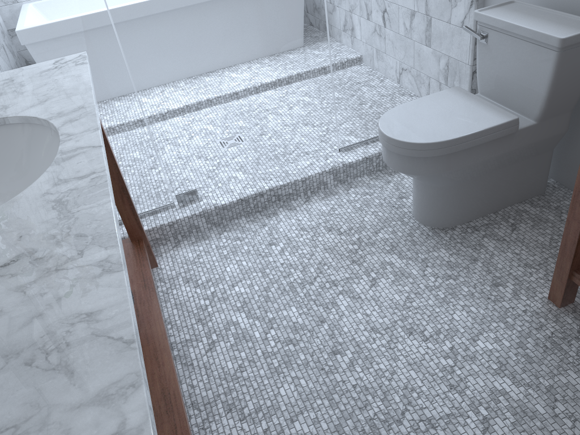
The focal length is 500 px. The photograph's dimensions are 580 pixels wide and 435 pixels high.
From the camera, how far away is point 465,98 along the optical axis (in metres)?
1.96

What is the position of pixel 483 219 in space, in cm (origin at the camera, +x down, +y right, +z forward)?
(1, 80, 207)

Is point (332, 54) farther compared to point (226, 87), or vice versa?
point (332, 54)

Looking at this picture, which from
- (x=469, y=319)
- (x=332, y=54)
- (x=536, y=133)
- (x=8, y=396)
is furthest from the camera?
(x=332, y=54)

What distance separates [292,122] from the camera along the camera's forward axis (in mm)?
4332

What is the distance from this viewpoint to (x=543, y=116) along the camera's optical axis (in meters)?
1.82

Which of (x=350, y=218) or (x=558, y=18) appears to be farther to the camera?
(x=350, y=218)

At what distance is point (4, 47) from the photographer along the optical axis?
4908 millimetres

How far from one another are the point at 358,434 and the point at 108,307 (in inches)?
38.4

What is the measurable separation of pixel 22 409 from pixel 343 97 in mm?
4350

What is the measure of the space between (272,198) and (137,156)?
232 cm

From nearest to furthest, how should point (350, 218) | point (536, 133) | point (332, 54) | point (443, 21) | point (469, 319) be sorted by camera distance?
point (469, 319), point (536, 133), point (350, 218), point (443, 21), point (332, 54)

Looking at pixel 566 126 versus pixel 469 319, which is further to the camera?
pixel 566 126

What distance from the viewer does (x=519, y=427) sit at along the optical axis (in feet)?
4.47

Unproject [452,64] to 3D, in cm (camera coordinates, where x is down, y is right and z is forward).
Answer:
(-144, 153, 471)

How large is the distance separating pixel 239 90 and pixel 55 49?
68.8 inches

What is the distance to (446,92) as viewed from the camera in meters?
2.02

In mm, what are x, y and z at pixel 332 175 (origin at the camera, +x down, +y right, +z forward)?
(-199, 199, 2374)

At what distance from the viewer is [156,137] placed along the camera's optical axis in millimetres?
4350

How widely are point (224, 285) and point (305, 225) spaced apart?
0.46 m

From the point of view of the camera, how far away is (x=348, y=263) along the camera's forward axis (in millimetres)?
1973

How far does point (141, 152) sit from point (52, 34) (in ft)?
4.76

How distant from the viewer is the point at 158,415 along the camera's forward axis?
4.47 ft
